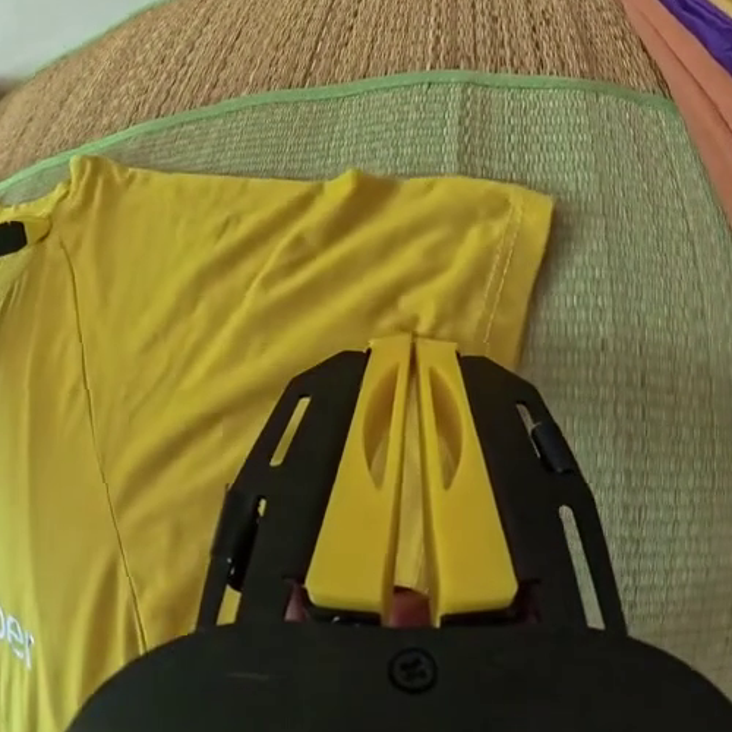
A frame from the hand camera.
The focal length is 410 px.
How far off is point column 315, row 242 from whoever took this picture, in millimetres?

255 millimeters

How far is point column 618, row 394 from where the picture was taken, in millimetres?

193 millimeters

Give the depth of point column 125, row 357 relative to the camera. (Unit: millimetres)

284 millimeters

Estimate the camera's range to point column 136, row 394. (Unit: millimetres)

273 millimeters

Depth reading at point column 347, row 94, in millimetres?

294 millimeters

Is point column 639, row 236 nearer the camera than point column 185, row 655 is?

no

